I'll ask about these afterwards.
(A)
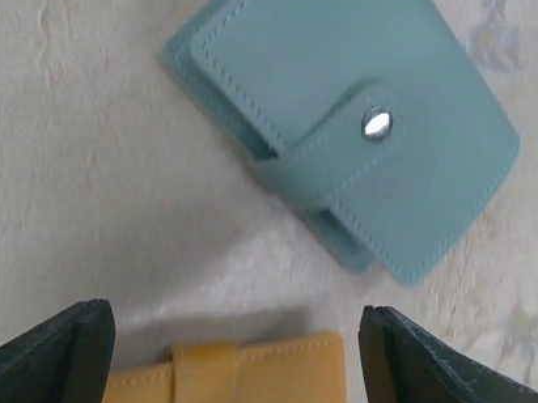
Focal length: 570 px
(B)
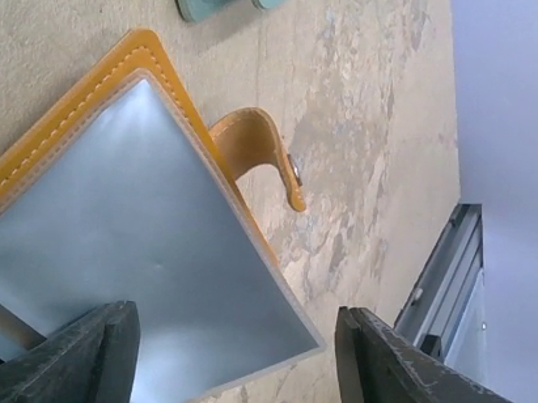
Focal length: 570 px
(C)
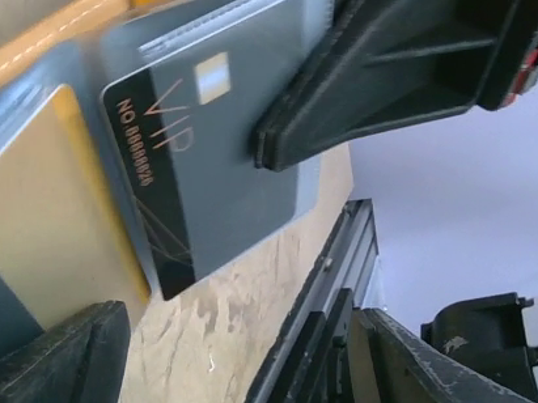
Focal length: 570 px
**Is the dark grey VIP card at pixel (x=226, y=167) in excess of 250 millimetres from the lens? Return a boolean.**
False

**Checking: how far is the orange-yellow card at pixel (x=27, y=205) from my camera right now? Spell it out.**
One hundred eleven millimetres.

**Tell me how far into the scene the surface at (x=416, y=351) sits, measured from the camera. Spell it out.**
One hundred five millimetres.

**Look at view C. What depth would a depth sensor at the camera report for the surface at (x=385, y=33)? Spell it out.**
One hundred forty-nine millimetres.

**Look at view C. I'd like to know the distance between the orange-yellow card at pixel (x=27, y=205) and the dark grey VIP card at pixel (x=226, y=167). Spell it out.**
Fifty-four millimetres.

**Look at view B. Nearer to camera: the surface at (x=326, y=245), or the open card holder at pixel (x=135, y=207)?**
The open card holder at pixel (x=135, y=207).

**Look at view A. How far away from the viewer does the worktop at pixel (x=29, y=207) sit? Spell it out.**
One hundred sixty-three millimetres.

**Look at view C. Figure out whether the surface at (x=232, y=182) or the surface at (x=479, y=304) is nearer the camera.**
The surface at (x=232, y=182).

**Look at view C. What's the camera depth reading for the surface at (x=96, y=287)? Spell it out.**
One hundred forty millimetres.

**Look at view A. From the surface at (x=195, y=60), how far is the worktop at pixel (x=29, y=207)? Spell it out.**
Sixty-five millimetres.

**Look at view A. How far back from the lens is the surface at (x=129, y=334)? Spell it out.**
One hundred eighty-one millimetres.

